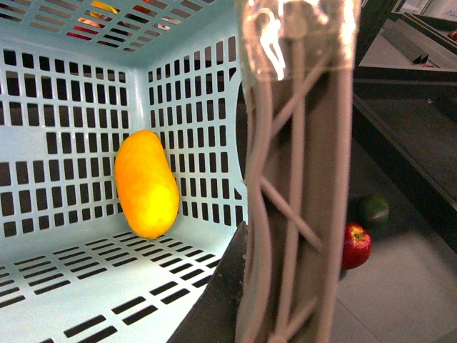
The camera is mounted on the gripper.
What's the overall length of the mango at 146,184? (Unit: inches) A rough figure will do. Somewhere around 4 inches.
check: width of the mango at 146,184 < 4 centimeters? no
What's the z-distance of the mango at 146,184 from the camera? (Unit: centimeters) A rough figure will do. That's 29 centimeters.
